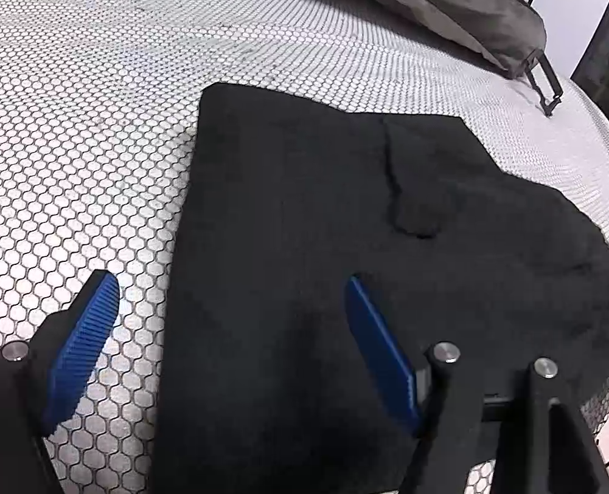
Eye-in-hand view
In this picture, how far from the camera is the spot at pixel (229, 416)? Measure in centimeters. 12.7
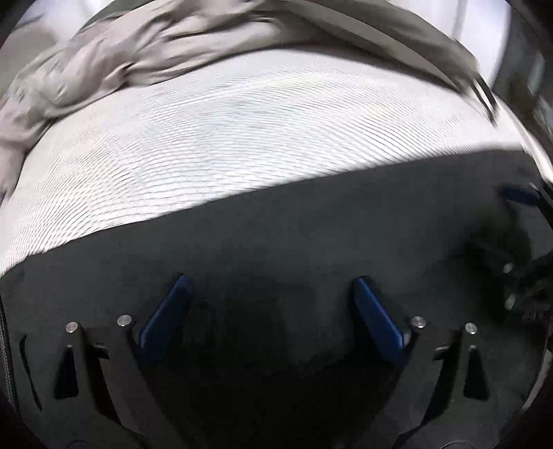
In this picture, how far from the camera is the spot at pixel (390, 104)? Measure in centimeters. 21.6
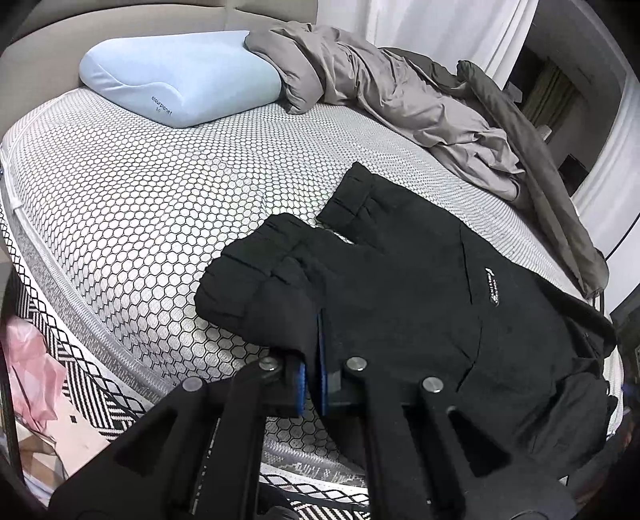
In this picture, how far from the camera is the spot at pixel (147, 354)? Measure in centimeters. 13.6
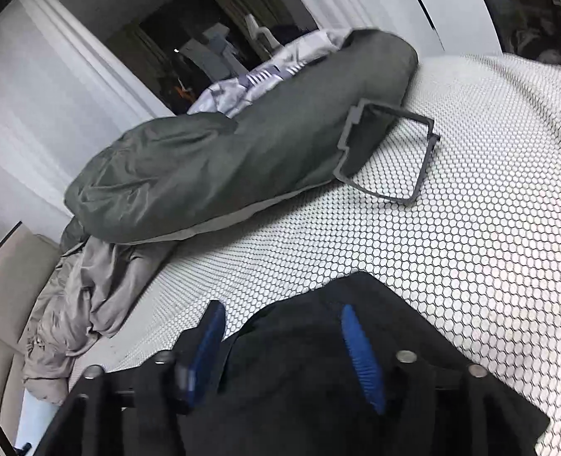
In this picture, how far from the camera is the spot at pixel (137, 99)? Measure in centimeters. 104.5
